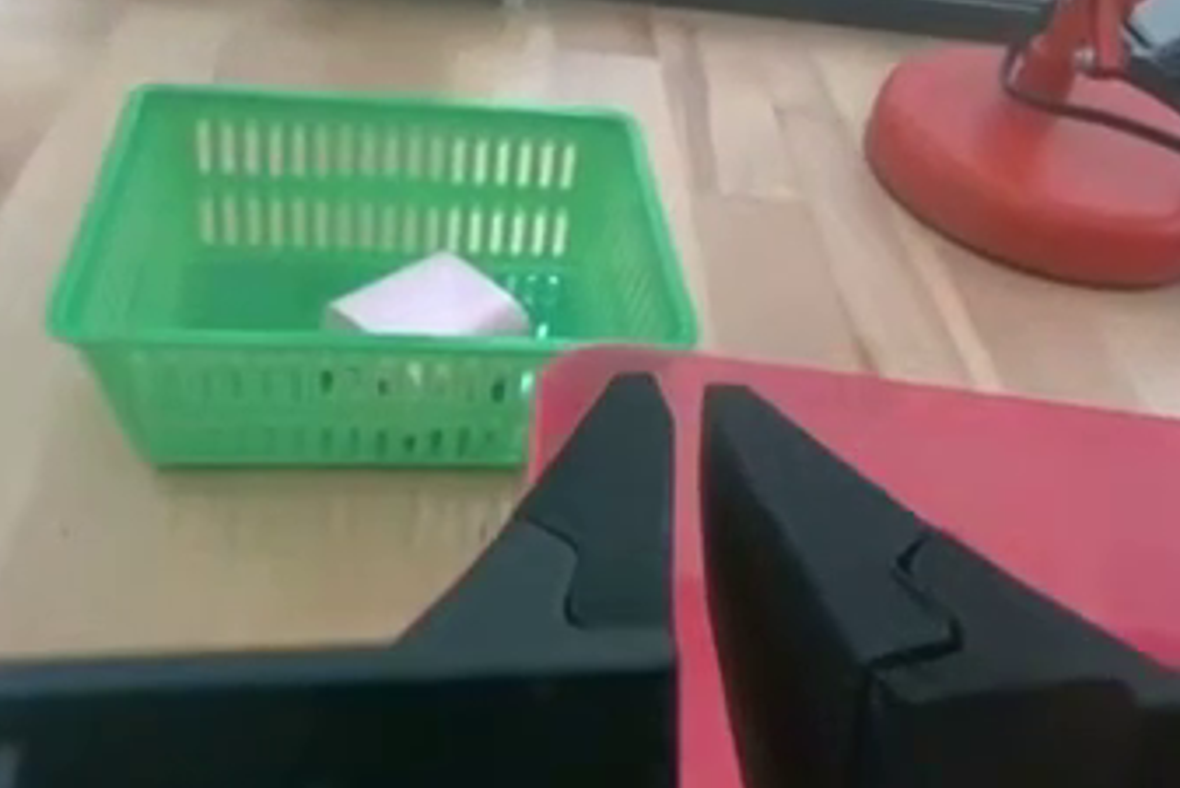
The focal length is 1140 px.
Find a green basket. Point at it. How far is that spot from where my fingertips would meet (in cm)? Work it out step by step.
Where the fingertips would meet: pixel (715, 460), depth ≈ 10.9 cm
Green basket: pixel (274, 197), depth ≈ 36.0 cm
Forward = object depth - fingertip depth = 36.0 - 10.9 = 25.1 cm
Right of the fingertips ≈ -11.5 cm
Down from the fingertips ≈ -4.0 cm
Straight-line distance = sqrt(forward^2 + right^2 + down^2) = sqrt(25.1^2 + (-11.5)^2 + (-4.0)^2) = 27.9 cm
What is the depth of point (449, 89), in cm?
47.4
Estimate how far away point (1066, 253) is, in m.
0.421
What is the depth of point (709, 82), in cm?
51.5
